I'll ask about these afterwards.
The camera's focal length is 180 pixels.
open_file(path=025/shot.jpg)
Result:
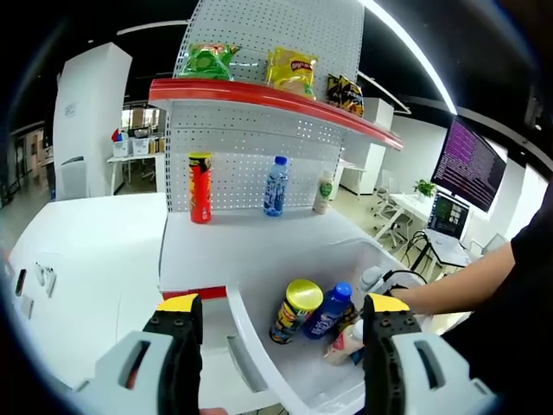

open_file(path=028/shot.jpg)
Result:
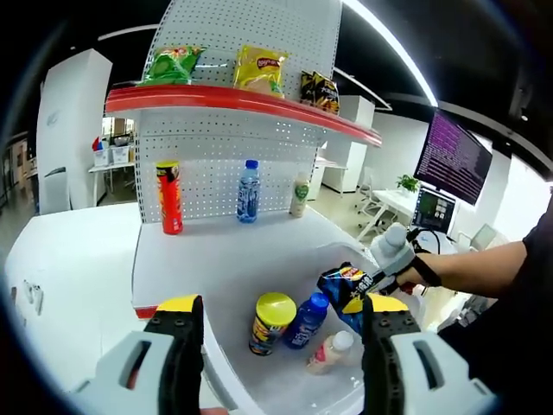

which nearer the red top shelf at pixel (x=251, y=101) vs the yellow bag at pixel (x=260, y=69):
the red top shelf
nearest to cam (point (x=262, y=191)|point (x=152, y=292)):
point (x=152, y=292)
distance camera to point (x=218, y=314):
31.1 cm
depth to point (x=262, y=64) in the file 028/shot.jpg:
32.7 cm
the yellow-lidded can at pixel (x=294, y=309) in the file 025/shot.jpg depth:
29.3 cm
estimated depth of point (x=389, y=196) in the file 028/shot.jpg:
212.7 cm
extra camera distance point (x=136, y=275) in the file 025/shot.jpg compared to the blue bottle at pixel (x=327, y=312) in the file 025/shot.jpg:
10.0 cm
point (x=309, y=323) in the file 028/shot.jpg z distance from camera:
31.2 cm
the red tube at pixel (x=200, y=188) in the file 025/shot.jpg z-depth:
47.3 cm
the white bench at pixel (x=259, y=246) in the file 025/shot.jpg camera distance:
48.4 cm
